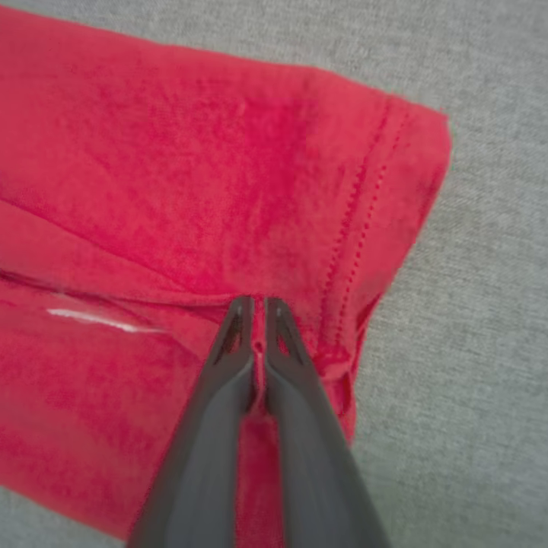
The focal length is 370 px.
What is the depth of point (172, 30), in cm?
12.6
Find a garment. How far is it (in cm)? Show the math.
Pixel: (43, 180)
Opposite edges: (21, 491), (112, 33)
Size in pixels = sqrt((112 - 21)^2 + (491 - 33)^2) = 467 px
True size ≈ 14.4 cm
Distance = focal length * true size / size in pixels = 370 * 14.4 / 467 = 11.4 cm
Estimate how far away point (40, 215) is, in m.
0.115
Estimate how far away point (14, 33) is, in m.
0.120
